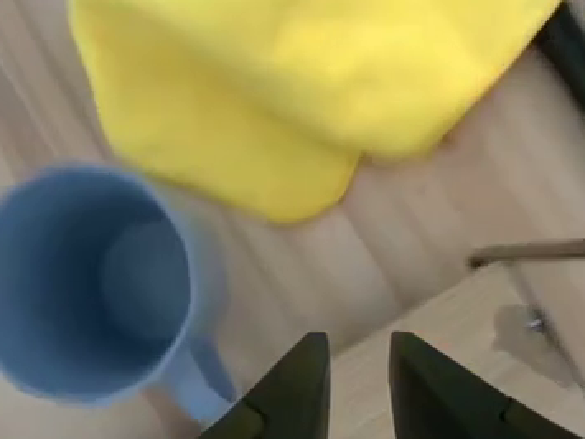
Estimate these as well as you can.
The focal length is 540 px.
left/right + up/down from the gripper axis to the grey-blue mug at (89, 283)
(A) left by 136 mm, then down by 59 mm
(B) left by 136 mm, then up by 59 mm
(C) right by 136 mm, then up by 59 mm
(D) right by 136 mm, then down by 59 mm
A

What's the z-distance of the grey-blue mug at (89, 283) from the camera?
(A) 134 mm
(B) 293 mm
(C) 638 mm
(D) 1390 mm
B

